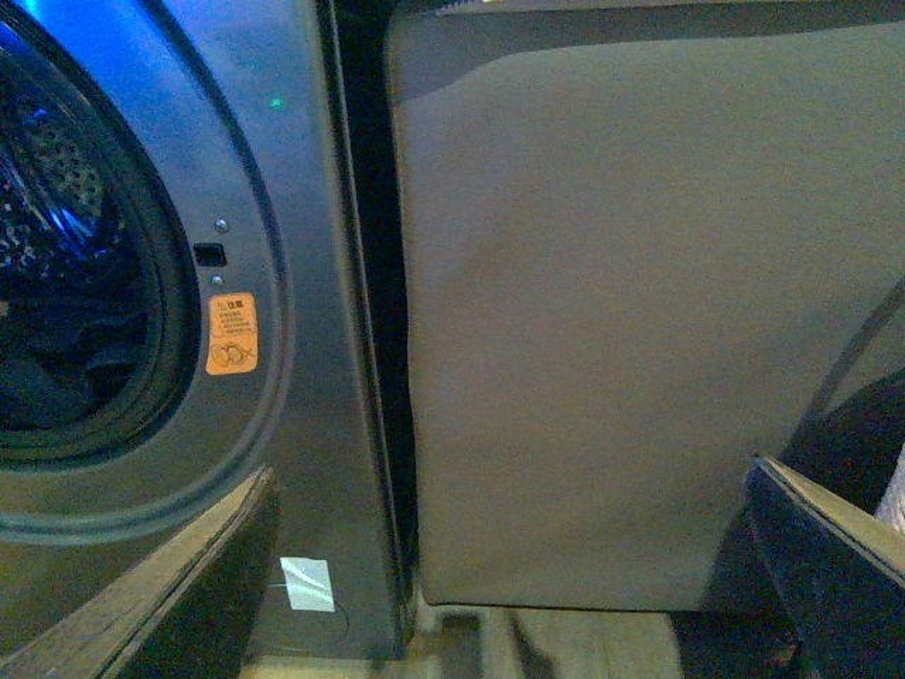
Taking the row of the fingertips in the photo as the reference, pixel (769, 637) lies below it.
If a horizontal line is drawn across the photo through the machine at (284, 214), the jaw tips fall below it.
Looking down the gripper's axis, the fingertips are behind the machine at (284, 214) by 22 centimetres.
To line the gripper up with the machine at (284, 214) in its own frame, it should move 10 centimetres to the left and 2 centimetres down.
